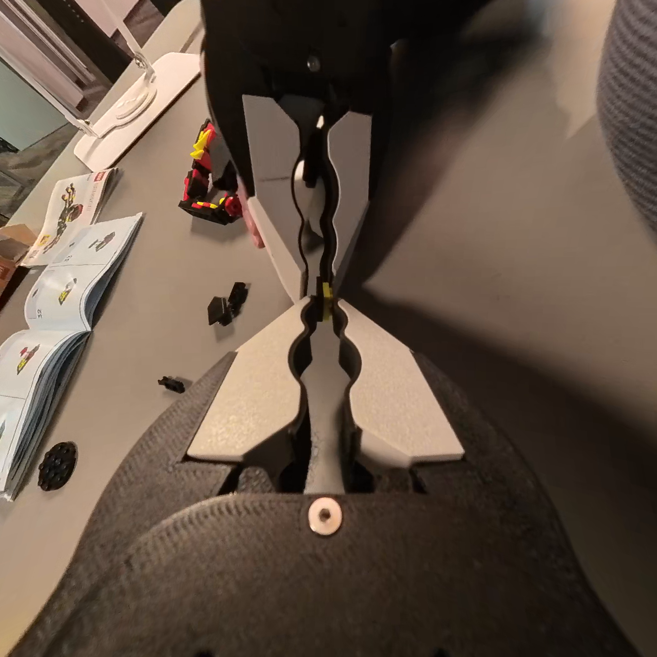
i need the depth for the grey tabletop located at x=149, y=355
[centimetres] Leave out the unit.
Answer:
21.3
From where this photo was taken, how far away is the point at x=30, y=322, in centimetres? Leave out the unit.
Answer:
28.1
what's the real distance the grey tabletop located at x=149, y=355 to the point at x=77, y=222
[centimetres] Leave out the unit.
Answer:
25.5
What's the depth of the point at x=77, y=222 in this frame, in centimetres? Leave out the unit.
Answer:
33.5
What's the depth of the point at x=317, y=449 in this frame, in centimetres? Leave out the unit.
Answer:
14.5
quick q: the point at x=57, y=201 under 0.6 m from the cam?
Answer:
Yes.
